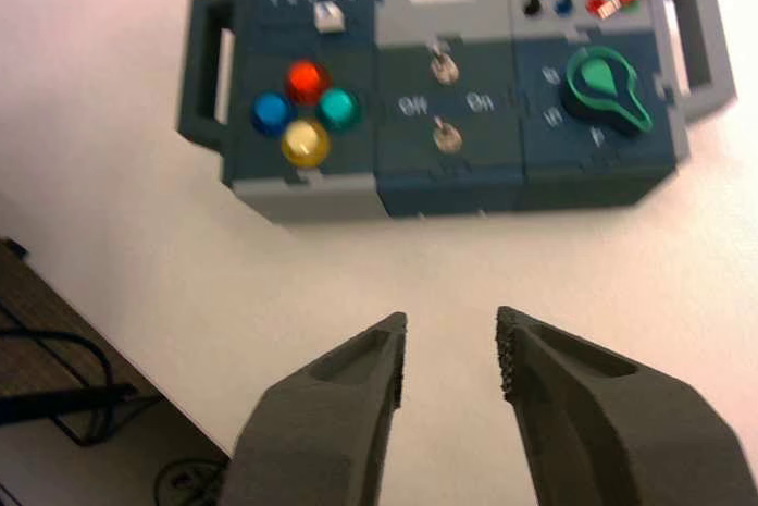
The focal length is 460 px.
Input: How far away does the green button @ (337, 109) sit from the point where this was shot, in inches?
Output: 12.3
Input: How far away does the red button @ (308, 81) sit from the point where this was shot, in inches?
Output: 12.6
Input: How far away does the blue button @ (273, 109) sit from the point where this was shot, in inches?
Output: 12.5
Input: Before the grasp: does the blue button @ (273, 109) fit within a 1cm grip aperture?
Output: No
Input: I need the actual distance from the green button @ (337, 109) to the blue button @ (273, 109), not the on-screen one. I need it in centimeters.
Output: 4.5
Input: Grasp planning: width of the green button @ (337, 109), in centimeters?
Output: 2.9
